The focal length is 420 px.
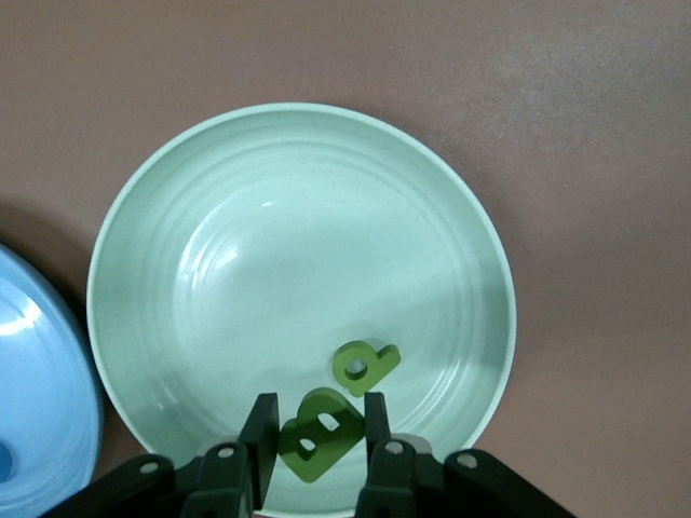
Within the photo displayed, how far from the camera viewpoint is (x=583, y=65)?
18.8 centimetres

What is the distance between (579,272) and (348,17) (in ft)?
0.541

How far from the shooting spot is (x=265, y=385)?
22.1 centimetres

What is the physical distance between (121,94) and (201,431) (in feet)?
0.582

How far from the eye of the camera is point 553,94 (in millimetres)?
191

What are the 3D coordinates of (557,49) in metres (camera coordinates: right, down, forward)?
(0.095, -0.096, 0.188)

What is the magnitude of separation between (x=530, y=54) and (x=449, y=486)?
18.3 cm

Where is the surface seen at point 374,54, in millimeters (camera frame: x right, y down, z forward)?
(12, -97, 195)

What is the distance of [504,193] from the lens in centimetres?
20.1

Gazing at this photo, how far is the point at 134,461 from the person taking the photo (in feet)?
0.354

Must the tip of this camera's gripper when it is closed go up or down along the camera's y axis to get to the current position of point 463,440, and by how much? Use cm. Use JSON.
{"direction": "down", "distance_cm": 2.4}

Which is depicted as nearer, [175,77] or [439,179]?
[439,179]

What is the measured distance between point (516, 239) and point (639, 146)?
0.069m

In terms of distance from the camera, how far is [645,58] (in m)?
0.186

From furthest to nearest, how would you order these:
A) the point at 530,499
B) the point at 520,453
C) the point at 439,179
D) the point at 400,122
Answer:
1. the point at 520,453
2. the point at 400,122
3. the point at 439,179
4. the point at 530,499

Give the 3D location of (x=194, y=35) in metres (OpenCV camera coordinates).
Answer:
(-0.073, -0.109, 0.199)

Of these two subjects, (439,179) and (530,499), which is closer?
(530,499)

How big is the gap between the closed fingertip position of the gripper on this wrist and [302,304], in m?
0.063

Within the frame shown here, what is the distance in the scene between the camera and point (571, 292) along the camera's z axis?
0.677 ft

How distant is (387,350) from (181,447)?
0.116m

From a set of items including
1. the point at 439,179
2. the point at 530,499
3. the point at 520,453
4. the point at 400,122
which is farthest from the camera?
the point at 520,453

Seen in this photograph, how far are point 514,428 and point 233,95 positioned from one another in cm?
22.4

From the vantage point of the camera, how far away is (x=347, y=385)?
0.686 feet

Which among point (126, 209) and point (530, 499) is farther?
point (126, 209)

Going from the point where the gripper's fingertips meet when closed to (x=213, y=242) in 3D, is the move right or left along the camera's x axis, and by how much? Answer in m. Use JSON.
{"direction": "left", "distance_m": 0.057}

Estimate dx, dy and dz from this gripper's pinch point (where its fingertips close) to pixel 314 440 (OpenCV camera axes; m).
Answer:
(-0.001, 0.003, -0.020)

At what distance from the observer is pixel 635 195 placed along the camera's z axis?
7.72 inches
